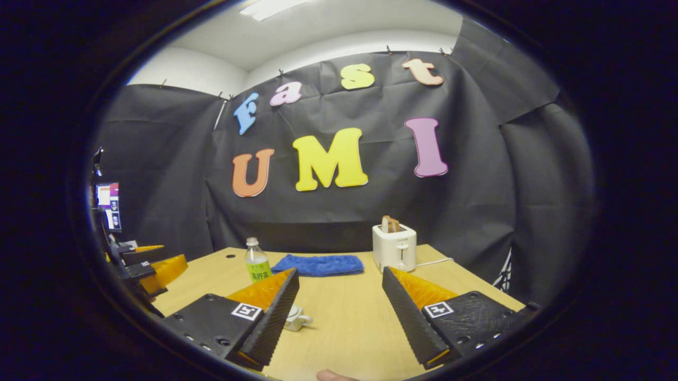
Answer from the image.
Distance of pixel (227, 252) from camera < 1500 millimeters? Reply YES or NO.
YES
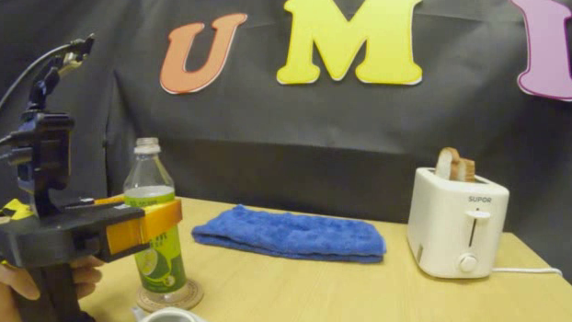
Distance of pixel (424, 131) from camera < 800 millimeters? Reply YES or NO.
YES
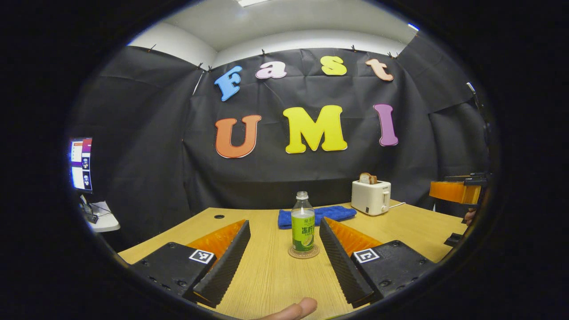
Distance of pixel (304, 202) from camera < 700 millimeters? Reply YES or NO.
YES
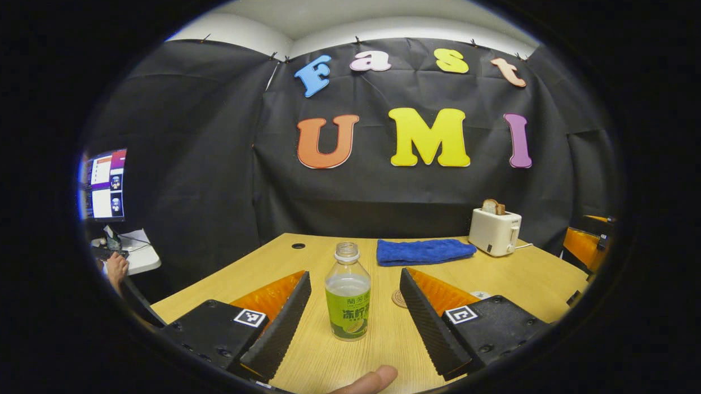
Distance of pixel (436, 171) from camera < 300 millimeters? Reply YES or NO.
NO
